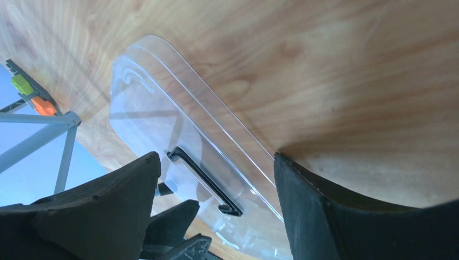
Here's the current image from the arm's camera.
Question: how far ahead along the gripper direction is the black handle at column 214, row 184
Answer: Around 0.009 meters forward.

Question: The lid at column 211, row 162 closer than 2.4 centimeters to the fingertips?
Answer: no

